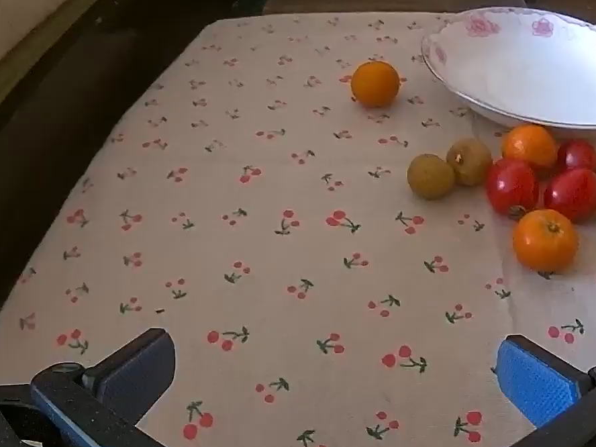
Judging by the image, how wide do you think the small orange at [376, 82] is? Round it. Write numbers in words.
Answer: three centimetres
In terms of distance to the camera, which is greater: the white plate at [517, 64] or the cloth at [335, 313]?
Answer: the white plate
Please report the distance between the lens and the small orange at [376, 82]. Round it. Write numbers in words.
Answer: thirty-three centimetres
